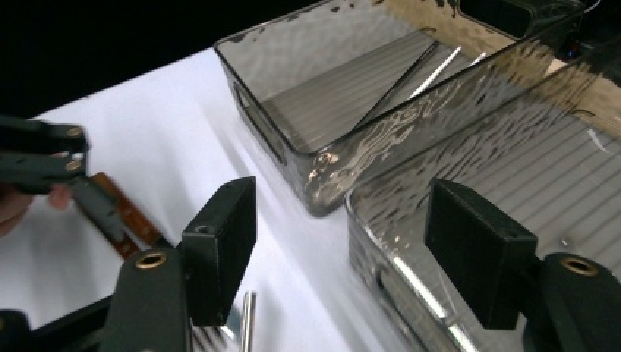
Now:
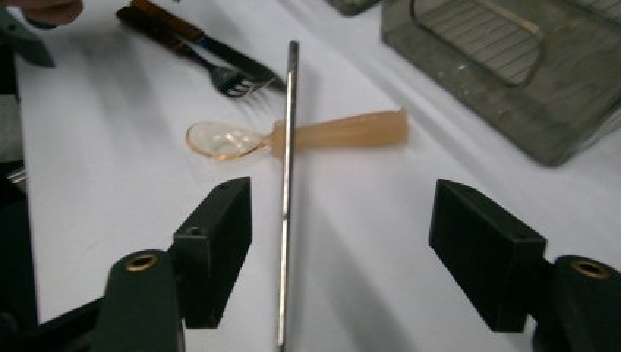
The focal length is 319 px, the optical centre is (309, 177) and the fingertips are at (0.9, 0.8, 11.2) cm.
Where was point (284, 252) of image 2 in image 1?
out of view
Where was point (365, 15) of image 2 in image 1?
[333, 217]
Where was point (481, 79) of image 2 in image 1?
out of view
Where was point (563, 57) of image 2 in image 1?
out of view
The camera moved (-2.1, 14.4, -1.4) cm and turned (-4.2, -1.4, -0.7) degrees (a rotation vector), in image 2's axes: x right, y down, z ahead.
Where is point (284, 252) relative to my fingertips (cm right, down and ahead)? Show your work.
In image 1: out of view, so can't triangulate
Depth by eye ~ 16.0 cm
Right of the camera = (x - centre x) * depth / focal length = (284 - 309) * 16.0 / 319 = -1.3 cm
Down from the camera = (y - centre y) * depth / focal length = (252 - 177) * 16.0 / 319 = 3.8 cm
Offset = (right, down, depth) - fingertips = (-1.3, 3.8, 16.0) - (0.9, 0.8, 11.2) = (-2.2, 3.0, 4.8) cm
Would the fingertips close on that exact spot? no
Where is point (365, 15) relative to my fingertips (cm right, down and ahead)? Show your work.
In image 1: (333, 217)
Lens distortion: small
Corrected for the turn = (333, 217) rotated by (4.2, 1.4, 0.7) degrees = (340, 194)
Shift in y = 194 - 15 = 179 px
Pixels from centre = 194 - 177 = 17 px
Depth = (focal length * move down - pixels from centre * move ahead) / shift = (319 * 14.4 - 17 * (-1.4)) / 179 = (4593.6 - (-23.8)) / 179 = 4617.4 / 179 = 25.8 cm
Right of the camera = (x - centre x) * depth / focal length = (365 - 309) * 25.8 / 319 = 4.5 cm
Down from the camera = (y - centre y) * depth / focal length = (15 - 177) * 25.8 / 319 = -13.1 cm
Offset = (right, down, depth) - fingertips = (4.5, -13.1, 25.8) - (0.9, 0.8, 11.2) = (3.6, -13.9, 14.6) cm
Would the fingertips close on that exact spot? no
